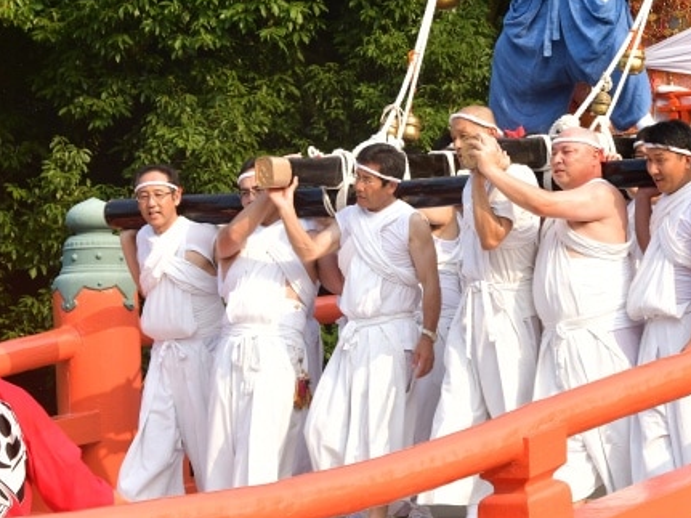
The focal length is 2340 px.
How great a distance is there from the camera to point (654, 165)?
25.1ft

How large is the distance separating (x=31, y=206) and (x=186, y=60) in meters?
1.82

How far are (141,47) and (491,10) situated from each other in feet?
10.6

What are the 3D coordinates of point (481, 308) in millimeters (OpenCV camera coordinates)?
(457, 167, 7872)

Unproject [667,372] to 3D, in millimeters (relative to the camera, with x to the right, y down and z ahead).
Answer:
(775, 275, 5602)

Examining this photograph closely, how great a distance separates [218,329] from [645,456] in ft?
6.04

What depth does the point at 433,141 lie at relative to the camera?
19.2 meters

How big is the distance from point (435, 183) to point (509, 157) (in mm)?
443

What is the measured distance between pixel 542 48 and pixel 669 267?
2.35 meters

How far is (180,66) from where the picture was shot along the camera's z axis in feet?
64.9

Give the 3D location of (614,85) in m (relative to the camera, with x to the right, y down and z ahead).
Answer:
(1.10, -0.71, 9.57)

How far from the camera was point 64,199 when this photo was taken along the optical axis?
1939cm

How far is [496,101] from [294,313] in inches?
82.2

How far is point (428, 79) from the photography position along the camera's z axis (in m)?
19.4

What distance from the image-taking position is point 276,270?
828 cm

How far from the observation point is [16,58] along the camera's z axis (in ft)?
71.4

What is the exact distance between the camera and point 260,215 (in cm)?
824

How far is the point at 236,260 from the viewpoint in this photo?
8.33 metres
